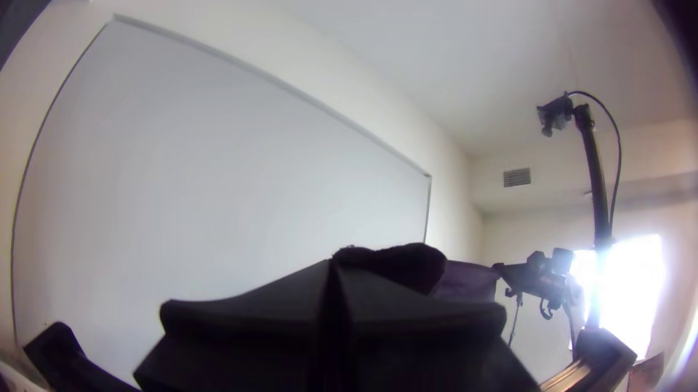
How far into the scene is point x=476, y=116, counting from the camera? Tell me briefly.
Estimated at 4.6 feet.
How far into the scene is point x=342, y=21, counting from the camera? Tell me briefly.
Estimated at 3.3 feet.
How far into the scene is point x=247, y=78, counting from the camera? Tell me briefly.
Estimated at 2.8 feet.
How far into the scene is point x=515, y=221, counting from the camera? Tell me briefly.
Estimated at 5.8 feet.
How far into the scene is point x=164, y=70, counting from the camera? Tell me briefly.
Estimated at 2.2 feet.
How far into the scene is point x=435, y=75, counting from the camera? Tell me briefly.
Estimated at 4.0 feet.
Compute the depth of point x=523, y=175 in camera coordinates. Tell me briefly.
Maybe 5.1 feet.
